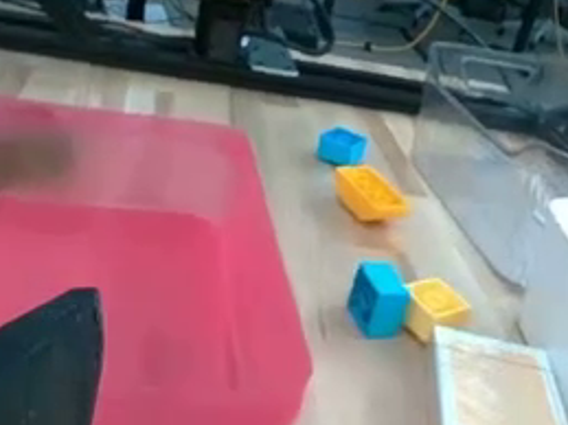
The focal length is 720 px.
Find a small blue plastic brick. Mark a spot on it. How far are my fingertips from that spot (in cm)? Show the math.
Where the fingertips would meet: pixel (366, 324), depth ≈ 10.9 cm
Small blue plastic brick: pixel (380, 296), depth ≈ 40.4 cm
Ahead = object depth − fingertip depth = 40.4 − 10.9 = 29.5 cm
Right of the fingertips ≈ 3.7 cm
Down from the fingertips ≈ 3.5 cm
Total distance = √(ahead² + right² + down²) = √(29.5² + 3.7² + 3.5²) = 29.9 cm
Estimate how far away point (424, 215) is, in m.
0.57
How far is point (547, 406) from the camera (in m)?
0.37
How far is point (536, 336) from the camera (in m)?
0.42
